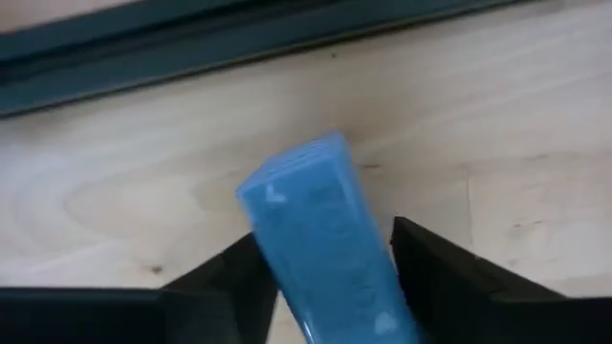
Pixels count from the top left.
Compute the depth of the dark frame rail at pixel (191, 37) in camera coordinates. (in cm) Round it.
roughly 10 centimetres
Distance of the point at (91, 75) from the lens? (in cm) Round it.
roughly 10 centimetres
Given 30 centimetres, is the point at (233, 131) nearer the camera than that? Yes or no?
yes
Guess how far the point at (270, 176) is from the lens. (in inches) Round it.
roughly 3 inches
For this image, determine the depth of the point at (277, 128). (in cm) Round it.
roughly 11 centimetres
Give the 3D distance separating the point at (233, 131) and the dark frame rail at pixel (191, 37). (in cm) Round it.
roughly 3 centimetres
